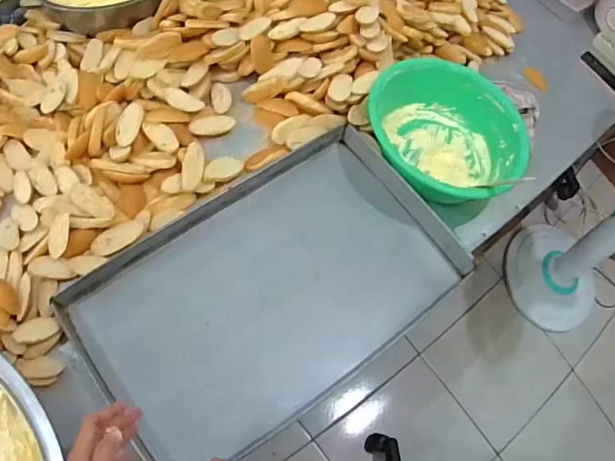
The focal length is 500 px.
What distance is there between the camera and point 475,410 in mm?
1379

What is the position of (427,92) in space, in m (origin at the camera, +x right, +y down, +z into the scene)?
(0.237, -0.266, 0.936)

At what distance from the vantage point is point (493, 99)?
3.083ft

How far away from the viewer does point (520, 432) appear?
1349mm

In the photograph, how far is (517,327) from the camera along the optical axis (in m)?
1.497

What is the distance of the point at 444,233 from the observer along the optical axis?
2.895ft

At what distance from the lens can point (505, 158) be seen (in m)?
0.921

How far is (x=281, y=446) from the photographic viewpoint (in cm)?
125.1

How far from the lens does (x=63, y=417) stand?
63.9 centimetres

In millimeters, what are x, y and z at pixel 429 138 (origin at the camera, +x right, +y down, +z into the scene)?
(247, -182, 977)

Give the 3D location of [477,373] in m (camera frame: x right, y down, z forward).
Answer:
(0.526, 0.432, 1.432)

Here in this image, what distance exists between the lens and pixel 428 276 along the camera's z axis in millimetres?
864
